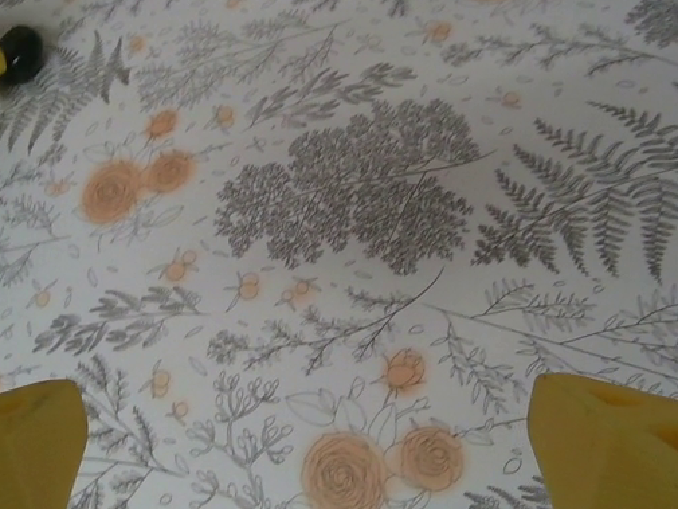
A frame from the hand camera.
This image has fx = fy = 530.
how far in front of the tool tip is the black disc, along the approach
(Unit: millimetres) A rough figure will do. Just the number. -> 336
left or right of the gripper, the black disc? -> left
